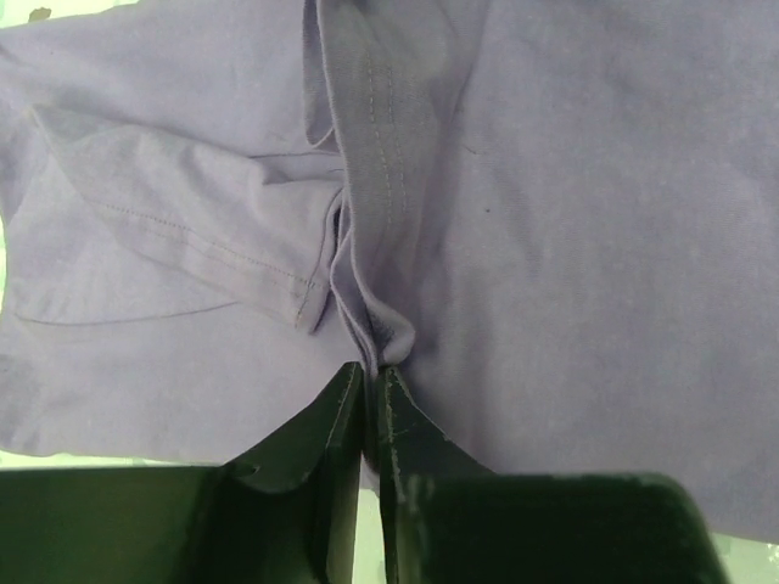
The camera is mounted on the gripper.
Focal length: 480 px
Test item: indicate whether the cloth at column 528, row 212 is located left or right of the gripper. Right
Tell me whether the jaws would still fall short of the cloth at column 528, row 212 once pushed 2.2 centimeters along their axis. Yes or no? Yes
